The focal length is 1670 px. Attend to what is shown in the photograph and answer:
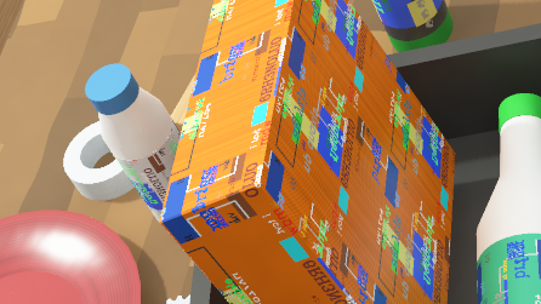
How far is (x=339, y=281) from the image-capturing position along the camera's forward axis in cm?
80.0

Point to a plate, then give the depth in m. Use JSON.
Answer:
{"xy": [12, 280], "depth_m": 1.098}

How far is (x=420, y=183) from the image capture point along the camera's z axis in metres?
0.936

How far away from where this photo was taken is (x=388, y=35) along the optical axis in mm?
1106

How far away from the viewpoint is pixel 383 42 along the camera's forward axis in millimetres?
1122

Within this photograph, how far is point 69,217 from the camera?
3.612ft

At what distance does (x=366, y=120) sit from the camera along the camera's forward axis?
0.900 meters

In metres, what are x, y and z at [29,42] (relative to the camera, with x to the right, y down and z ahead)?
(-0.181, -0.082, 1.257)

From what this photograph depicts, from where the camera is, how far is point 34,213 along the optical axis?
3.658ft

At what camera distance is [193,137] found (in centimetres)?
82.7

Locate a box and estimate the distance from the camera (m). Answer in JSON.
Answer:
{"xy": [317, 193], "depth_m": 0.813}
